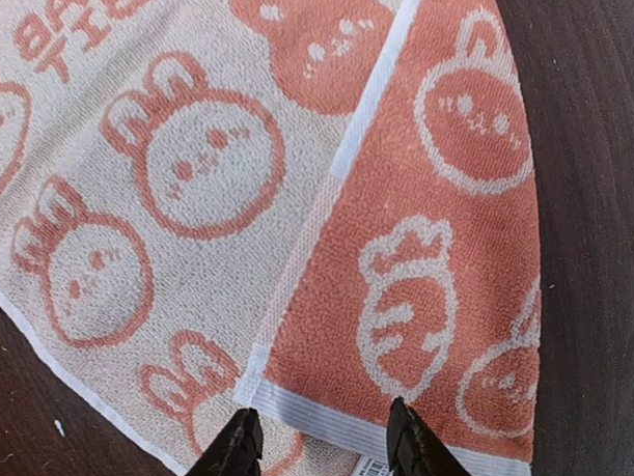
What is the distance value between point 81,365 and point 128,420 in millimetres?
28

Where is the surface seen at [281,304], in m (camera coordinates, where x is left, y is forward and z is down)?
(0.012, 0.115, 0.022)

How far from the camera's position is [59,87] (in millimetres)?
98

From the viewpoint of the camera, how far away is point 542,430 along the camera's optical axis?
0.136 m

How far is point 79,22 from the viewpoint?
0.316ft

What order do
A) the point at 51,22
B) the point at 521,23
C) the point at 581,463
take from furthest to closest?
the point at 581,463, the point at 521,23, the point at 51,22

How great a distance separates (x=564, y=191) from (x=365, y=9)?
11.0 centimetres

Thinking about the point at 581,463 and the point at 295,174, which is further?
the point at 581,463

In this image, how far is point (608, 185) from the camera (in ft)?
0.416

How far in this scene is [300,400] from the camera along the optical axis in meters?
0.118

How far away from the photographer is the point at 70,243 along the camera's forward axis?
0.344ft

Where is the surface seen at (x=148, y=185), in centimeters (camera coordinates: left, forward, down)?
(5.6, 10.7, -1.7)

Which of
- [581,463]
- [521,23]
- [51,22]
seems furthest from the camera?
[581,463]

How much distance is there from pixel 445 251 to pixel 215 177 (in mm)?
83

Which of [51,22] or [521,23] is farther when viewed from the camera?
[521,23]

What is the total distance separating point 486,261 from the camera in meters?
0.122

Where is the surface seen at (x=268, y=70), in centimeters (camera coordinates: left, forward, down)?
(1.6, 10.7, -5.6)

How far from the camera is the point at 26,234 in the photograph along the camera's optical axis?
102 millimetres

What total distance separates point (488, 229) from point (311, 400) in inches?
3.56

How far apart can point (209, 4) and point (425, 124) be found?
8.9 centimetres

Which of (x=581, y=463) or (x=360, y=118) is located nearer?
(x=360, y=118)

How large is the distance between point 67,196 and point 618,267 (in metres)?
0.245

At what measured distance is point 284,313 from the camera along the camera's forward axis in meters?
0.115
